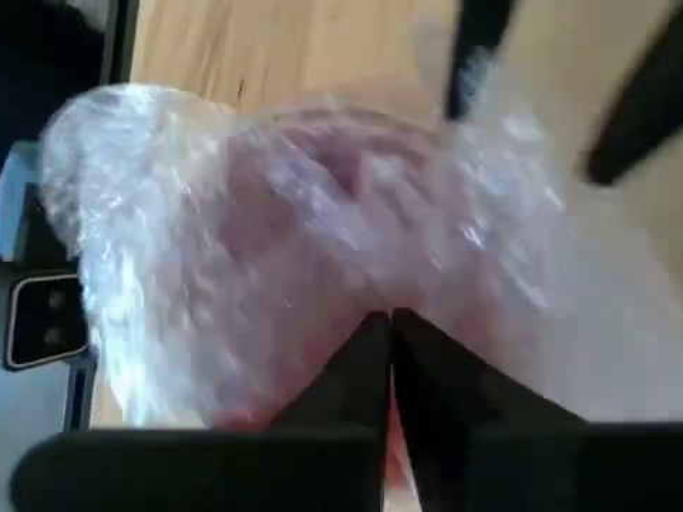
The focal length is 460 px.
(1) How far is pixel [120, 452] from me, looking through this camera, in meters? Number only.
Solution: 0.034
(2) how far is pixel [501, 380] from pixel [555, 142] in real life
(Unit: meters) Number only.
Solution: 0.143
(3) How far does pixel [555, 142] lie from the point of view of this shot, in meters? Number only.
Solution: 0.183
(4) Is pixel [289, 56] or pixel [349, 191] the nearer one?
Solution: pixel [349, 191]
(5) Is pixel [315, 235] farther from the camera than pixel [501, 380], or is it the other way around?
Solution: pixel [315, 235]
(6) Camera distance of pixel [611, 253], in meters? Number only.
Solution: 0.173
